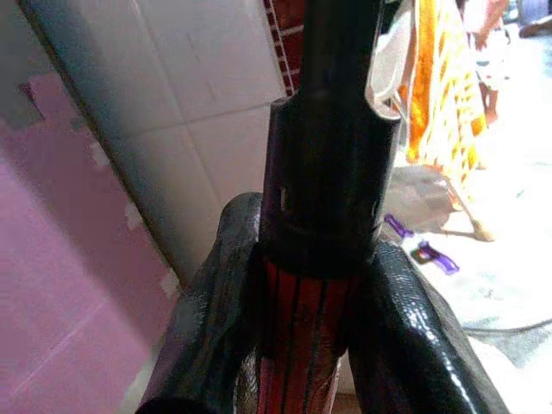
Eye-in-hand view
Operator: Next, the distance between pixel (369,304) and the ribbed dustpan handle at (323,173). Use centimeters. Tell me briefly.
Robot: Close to 2.6 centimeters.
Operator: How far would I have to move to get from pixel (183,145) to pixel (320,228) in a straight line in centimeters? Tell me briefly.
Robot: Roughly 58.1 centimeters in a straight line.
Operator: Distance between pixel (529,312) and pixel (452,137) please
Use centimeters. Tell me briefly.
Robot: Roughly 55.2 centimeters in a straight line.
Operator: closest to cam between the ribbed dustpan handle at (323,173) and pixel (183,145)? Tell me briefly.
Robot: The ribbed dustpan handle at (323,173), it seems.
